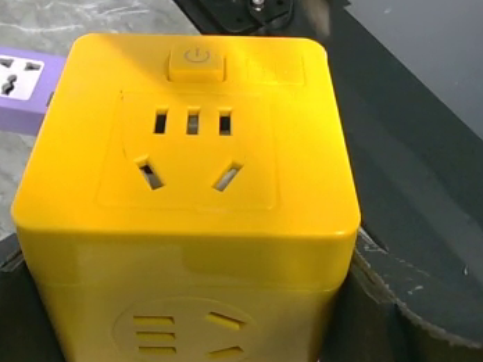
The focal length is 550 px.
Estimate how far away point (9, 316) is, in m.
0.092
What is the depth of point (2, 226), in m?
0.342
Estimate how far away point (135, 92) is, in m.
0.111
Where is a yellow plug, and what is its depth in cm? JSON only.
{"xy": [186, 215], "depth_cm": 8.9}
